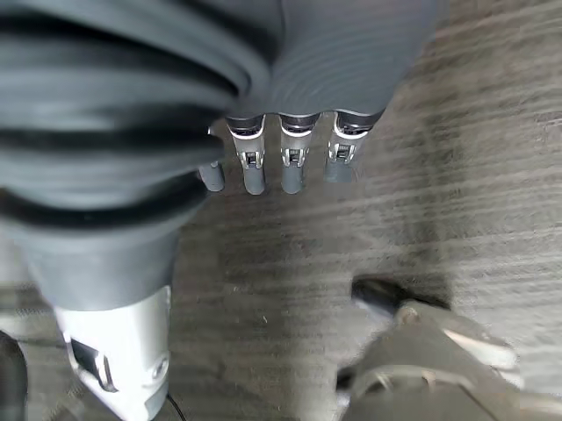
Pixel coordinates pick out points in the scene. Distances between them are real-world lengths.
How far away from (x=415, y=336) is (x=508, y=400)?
0.253 ft

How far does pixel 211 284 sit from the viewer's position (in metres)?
0.664

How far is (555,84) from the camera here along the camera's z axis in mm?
441

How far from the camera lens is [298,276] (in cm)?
60.2

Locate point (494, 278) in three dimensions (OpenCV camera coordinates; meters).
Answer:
(0.411, 0.098, 0.502)

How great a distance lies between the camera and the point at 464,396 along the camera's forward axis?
6.84 inches

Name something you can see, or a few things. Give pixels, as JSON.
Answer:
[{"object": "floor", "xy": [492, 132]}]

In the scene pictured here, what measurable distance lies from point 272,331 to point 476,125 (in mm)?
566

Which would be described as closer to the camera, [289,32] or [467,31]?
[289,32]

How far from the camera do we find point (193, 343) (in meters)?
0.700

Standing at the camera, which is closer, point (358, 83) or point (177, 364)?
point (358, 83)

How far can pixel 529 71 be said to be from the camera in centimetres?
44.9

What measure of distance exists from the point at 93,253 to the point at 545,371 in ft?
2.422

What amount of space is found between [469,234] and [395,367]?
1.351 ft

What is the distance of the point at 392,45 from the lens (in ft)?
0.231

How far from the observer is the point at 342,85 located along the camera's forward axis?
84 millimetres

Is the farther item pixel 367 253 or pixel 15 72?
pixel 367 253

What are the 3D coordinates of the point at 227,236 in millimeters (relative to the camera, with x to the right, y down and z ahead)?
(-92, 28, 636)
